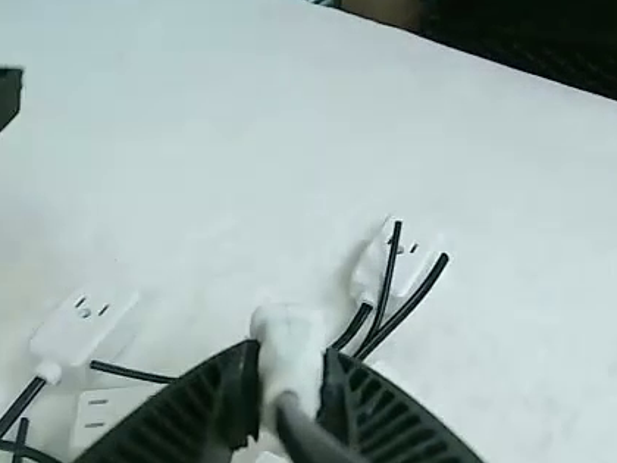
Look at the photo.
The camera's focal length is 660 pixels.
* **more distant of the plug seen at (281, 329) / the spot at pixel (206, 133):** the spot at pixel (206, 133)
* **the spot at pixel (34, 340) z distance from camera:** 0.277 m
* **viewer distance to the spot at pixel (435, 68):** 0.440 m
